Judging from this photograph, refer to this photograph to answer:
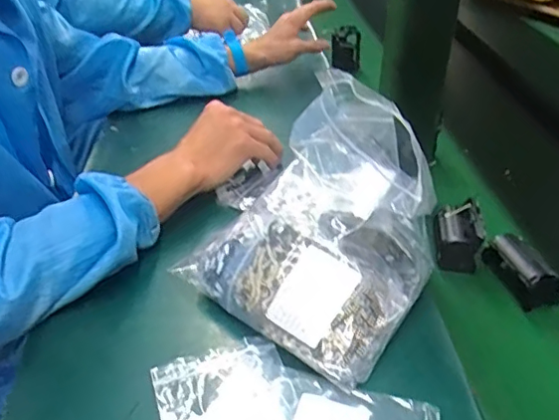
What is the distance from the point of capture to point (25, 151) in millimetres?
652

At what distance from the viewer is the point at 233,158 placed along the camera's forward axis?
23.98 inches

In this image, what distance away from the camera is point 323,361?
420 mm

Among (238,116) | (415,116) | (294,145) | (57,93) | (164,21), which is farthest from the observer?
(164,21)

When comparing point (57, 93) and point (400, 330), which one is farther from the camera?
point (57, 93)

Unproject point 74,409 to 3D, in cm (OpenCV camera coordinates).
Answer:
(-14.7, 14.3, 40.3)

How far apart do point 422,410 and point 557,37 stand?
3.275 feet

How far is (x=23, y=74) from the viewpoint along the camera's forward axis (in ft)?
1.881

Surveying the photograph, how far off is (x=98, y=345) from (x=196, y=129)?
255 mm

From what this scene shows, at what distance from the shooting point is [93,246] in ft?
1.613

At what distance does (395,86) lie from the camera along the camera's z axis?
0.446 metres

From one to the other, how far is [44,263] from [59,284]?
0.023m

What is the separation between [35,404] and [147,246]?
180 mm

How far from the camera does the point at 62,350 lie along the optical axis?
1.492 feet

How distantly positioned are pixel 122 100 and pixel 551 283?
0.588 m

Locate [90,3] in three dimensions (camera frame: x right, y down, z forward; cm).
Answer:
(-29.1, -31.6, 86.2)

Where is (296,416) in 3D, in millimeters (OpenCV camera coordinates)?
(12, 145, 395)

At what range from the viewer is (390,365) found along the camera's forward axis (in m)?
0.446

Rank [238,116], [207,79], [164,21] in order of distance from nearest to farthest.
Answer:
[238,116], [207,79], [164,21]

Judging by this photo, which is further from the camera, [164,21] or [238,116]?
[164,21]

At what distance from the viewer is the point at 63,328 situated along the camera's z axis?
0.476m

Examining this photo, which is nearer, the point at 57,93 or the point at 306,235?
the point at 306,235

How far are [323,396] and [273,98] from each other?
22.68 inches
